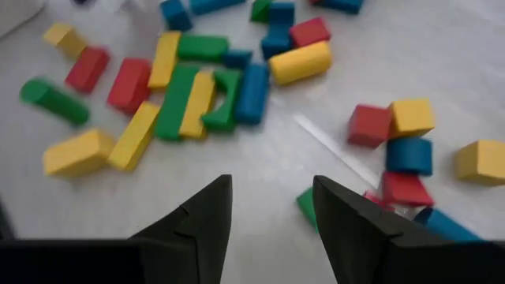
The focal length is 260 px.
Question: Distance and direction, both horizontal and vertical, from the gripper's aim to the green block @ (41,94), in mm? Use signs: + is right and down.
Answer: [-221, -11]

Question: The red bar @ (130,91): nearer than 100 mm to the end effector's fingertips? Answer yes or no.
Answer: No.

Question: how much to nudge the hand left or right for the yellow cube @ (479,158)
Answer in mm. Positive means right.
Answer: 174

Question: From the tips of the fingers, how far forward along the approach axis is the green block @ (41,94), in mm?
Answer: 158

